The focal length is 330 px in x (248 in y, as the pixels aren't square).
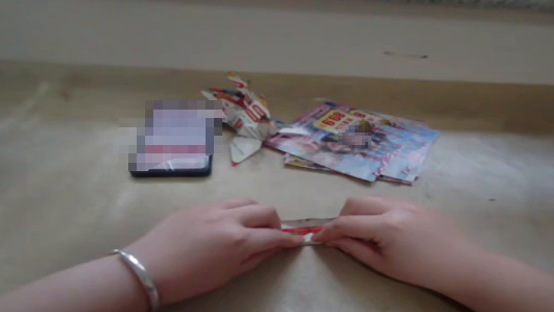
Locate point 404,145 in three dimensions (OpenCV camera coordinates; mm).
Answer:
(153, -15, 407)

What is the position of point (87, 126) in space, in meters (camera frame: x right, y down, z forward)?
(-0.211, -0.041, 0.405)

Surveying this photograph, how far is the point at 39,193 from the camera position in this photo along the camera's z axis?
0.308 m

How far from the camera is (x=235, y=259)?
0.204m

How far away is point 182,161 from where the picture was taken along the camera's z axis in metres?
0.347

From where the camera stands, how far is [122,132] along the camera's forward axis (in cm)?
39.8

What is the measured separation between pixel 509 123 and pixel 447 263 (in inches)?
14.38

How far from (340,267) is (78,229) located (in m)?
0.221

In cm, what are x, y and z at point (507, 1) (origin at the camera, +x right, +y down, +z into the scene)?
(28.8, -24.7, 47.3)

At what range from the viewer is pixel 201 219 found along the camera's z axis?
22.3cm

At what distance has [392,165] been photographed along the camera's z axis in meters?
0.370

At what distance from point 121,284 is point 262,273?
4.15 inches

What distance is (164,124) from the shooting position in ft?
1.426

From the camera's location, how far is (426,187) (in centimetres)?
34.1

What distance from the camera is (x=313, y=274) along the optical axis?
0.805 ft

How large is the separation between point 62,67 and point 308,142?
378mm

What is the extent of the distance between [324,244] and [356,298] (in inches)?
2.51

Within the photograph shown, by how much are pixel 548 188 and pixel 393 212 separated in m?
0.240
